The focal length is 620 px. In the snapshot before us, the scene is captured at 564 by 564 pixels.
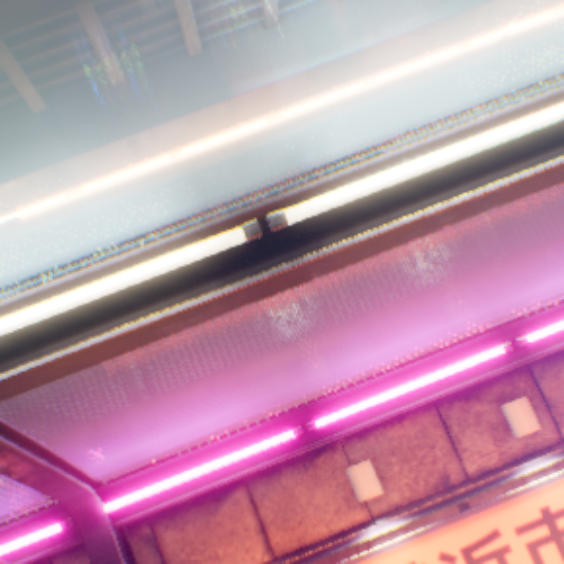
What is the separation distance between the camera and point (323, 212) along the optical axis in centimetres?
369

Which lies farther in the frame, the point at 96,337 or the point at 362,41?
the point at 362,41

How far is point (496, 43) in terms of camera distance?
16342 millimetres

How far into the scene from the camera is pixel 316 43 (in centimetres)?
1478

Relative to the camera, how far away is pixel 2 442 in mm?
4484

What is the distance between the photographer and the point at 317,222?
12.1 ft

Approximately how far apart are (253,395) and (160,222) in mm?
45434

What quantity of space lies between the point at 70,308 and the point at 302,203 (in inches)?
55.0

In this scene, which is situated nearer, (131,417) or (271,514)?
(271,514)

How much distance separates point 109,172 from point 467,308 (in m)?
9.94

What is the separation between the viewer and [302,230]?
366cm

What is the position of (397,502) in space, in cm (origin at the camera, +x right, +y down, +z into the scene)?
(134, 254, 675)

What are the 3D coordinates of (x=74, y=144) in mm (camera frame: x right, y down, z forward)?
(-4331, -2709, 14246)

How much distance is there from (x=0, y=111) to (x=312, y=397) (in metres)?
10.7

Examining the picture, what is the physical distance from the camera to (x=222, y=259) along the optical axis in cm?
363

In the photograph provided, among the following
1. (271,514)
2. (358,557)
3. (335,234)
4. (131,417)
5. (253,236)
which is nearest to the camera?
(253,236)

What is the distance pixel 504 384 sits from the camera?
7.18 m

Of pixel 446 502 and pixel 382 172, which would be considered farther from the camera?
pixel 446 502

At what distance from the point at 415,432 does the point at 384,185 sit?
14.3 ft

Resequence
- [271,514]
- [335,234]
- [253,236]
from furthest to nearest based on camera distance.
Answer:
[271,514]
[335,234]
[253,236]

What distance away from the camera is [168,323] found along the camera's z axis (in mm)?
3474

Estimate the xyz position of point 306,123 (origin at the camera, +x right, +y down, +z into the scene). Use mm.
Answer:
(636, -3646, 16223)

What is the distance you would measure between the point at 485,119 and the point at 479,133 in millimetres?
106
